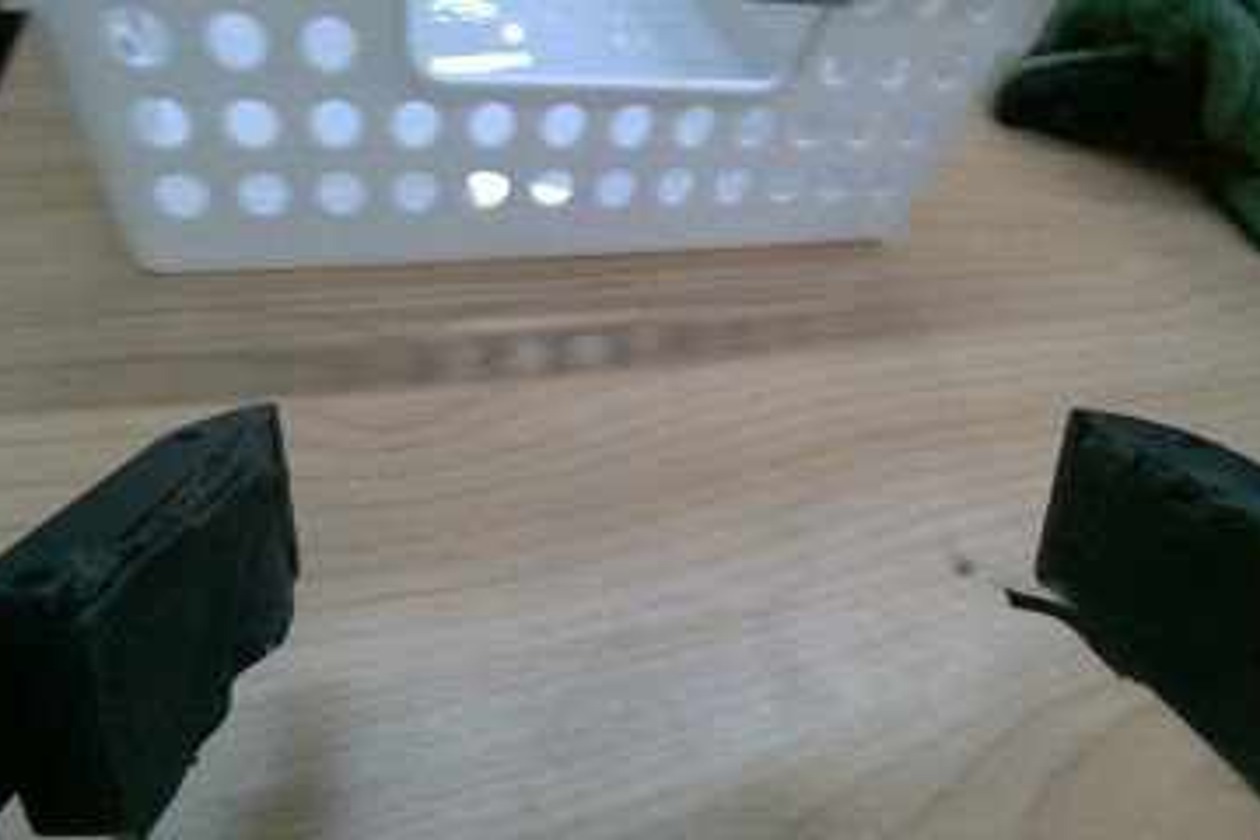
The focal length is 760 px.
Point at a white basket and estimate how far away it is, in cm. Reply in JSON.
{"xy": [323, 131], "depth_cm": 14.5}
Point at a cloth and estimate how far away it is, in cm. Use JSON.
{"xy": [1174, 78], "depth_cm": 26.6}
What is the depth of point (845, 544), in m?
0.146
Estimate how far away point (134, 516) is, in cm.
6.1
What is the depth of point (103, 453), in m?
0.132
